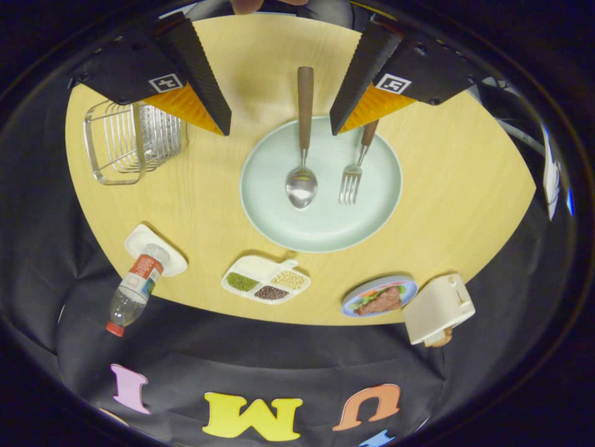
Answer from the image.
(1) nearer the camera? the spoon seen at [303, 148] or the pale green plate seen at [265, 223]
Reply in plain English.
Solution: Should be the spoon.
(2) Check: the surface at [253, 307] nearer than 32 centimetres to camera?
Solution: No
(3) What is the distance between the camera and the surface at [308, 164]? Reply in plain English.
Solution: Around 23 centimetres.
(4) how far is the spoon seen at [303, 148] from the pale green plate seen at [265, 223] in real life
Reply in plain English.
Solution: 13 centimetres or so.
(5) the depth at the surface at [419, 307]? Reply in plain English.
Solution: Approximately 43 centimetres.
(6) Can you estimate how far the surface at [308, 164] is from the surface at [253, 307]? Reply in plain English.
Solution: My estimate is 46 centimetres.
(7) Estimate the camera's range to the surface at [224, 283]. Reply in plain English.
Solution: It's roughly 40 centimetres from the lens.
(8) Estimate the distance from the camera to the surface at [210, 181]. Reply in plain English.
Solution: 25 centimetres.
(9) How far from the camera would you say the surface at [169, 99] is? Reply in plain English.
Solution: Maybe 7 centimetres.
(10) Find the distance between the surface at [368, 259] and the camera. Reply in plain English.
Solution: Depth: 37 centimetres.
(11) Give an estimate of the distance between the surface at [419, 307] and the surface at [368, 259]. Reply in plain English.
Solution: It comes to 29 centimetres.
